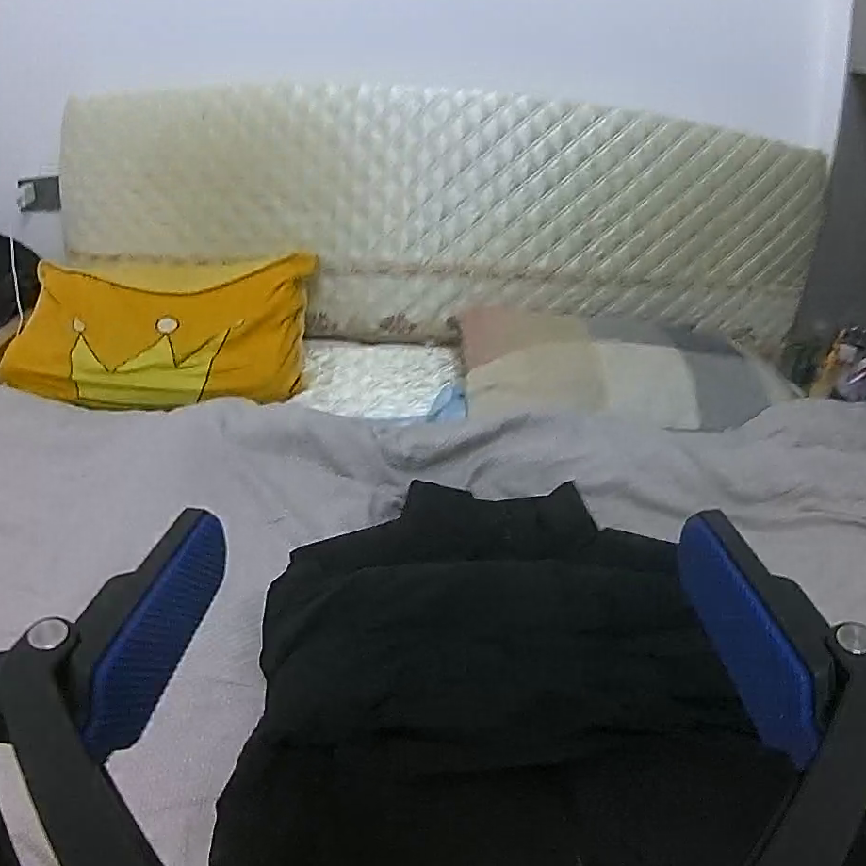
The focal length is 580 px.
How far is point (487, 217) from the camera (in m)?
1.114
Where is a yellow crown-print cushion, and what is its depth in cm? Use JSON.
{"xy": [164, 345], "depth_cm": 92.2}
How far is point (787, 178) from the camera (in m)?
1.096
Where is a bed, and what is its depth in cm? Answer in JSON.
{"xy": [79, 514], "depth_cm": 59.4}
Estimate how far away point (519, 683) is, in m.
0.379
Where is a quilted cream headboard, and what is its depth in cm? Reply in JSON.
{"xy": [456, 222], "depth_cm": 111.7}
